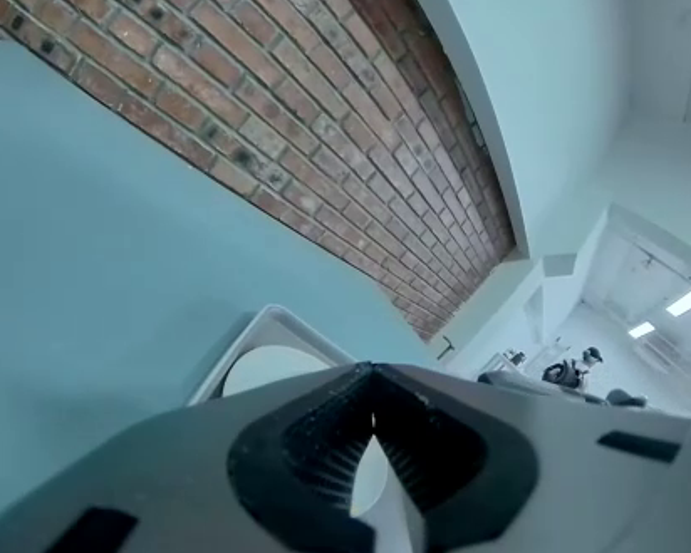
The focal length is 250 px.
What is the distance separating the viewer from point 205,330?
0.24 metres

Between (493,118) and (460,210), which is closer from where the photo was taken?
(493,118)

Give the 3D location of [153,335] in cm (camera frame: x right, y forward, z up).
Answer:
(-16.1, 19.1, -5.4)

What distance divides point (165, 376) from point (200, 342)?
0.177ft

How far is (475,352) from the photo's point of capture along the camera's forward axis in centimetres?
174.4

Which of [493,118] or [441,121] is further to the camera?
[441,121]

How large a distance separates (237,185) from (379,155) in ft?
1.39

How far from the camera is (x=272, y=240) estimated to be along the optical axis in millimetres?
566

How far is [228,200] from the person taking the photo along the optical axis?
551mm

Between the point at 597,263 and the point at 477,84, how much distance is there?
490.7 cm

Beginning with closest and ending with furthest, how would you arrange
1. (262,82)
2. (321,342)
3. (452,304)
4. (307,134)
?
(321,342)
(262,82)
(307,134)
(452,304)

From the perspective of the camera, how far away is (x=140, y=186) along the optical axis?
12.30 inches

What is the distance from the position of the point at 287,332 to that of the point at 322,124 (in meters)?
0.54

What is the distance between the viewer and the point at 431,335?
1.69 metres

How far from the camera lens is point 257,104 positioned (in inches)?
19.54

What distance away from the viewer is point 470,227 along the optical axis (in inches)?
45.13

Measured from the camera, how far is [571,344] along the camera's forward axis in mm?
4510

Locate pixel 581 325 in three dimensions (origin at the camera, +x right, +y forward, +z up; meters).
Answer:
(5.380, 4.499, -1.367)

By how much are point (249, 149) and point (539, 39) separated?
1.03 metres

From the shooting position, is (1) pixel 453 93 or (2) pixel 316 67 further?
(1) pixel 453 93

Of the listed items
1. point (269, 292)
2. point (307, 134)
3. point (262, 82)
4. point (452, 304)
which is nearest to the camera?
point (269, 292)

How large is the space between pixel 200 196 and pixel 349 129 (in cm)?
42.5

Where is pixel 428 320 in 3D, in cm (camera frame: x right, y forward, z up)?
(50.7, 152.1, -28.4)
